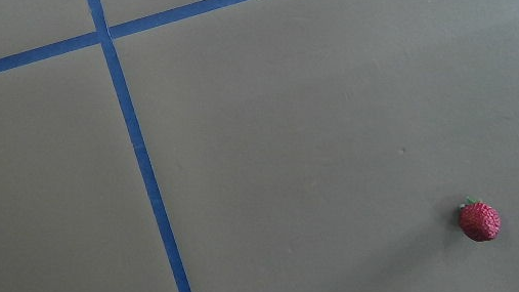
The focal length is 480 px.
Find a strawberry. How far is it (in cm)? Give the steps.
Position in the image: (479, 222)
Opposite edges: (470, 238), (486, 205)
Size in pixels = √((486 - 470)² + (238 - 205)²) = 37 px
Actual size ≈ 2.9 cm
Distance = focal length · actual size / size in pixels = 480 · 2.9 / 37 = 37.6 cm
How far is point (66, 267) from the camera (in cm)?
38.4
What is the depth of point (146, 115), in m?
0.381
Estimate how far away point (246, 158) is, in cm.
38.6
